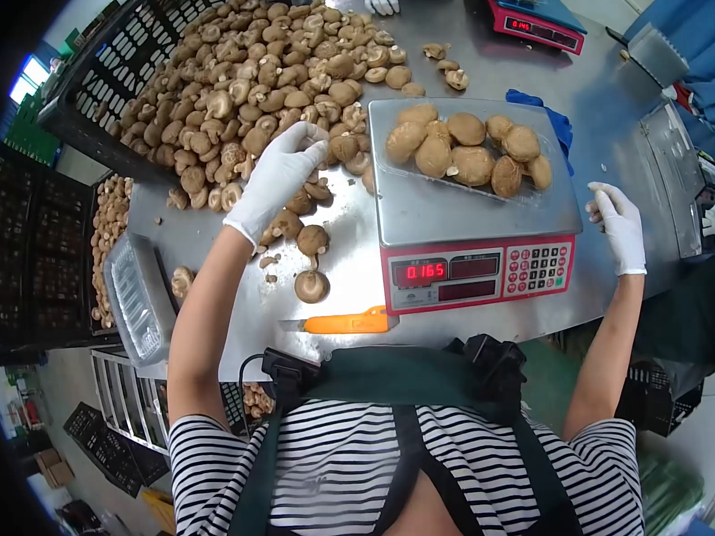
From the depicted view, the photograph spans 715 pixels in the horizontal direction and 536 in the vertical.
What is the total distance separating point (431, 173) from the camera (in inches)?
11.74

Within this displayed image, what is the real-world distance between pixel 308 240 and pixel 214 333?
0.202 meters

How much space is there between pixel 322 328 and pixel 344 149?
273 mm

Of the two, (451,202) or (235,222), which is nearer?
(235,222)

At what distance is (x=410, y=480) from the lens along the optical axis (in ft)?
0.487

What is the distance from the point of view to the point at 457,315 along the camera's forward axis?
0.412 m

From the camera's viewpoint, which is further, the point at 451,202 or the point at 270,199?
the point at 451,202

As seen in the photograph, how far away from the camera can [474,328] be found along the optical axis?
40.2 centimetres

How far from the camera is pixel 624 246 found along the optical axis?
211mm

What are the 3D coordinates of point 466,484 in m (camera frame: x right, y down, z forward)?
(0.064, 0.141, 0.128)

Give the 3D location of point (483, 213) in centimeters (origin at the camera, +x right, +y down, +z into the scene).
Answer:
(15.4, -6.8, 31.3)

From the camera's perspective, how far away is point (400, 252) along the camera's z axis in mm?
346

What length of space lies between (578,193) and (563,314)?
0.770 feet

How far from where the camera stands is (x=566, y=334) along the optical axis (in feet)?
2.822

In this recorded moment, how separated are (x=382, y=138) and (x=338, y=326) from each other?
27.0 cm

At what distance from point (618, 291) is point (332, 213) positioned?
440mm

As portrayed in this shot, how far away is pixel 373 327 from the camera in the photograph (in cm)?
40.3

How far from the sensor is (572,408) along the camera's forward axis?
0.265 meters

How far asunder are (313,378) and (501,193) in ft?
1.007

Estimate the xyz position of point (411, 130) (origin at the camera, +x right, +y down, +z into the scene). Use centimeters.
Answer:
(5.7, -15.7, 28.4)
